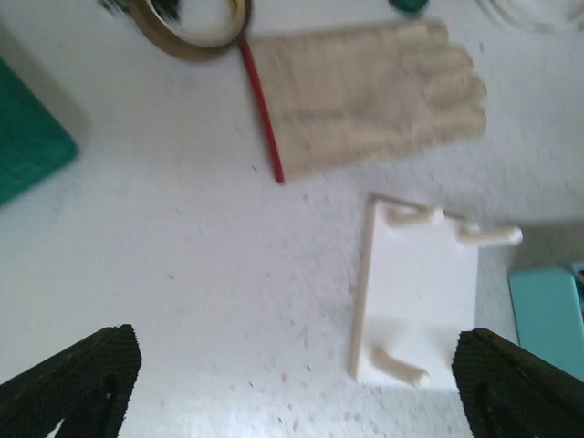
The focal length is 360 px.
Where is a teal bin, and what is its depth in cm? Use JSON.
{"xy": [37, 146], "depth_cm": 23.5}
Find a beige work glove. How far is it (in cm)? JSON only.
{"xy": [381, 91], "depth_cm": 33.1}
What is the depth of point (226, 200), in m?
0.292
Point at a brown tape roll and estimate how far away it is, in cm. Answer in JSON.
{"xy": [192, 47], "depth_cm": 27.7}
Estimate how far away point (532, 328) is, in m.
0.345
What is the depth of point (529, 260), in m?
0.392
